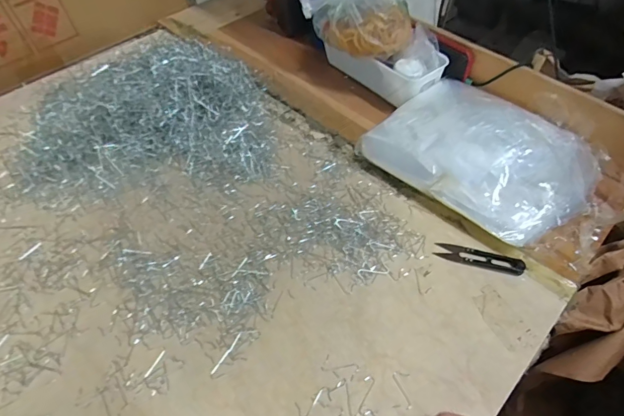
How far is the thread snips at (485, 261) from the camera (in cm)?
47.5
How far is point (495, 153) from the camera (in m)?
0.494
